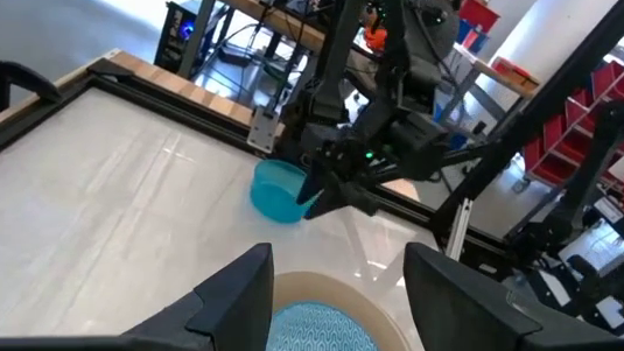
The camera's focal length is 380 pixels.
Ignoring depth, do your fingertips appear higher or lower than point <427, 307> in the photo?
higher
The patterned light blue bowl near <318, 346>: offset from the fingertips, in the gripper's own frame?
right 0.3 cm, down 19.1 cm, forward 18.0 cm
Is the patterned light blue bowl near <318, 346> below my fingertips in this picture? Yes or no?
yes
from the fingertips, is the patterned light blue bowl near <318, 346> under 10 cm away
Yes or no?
no
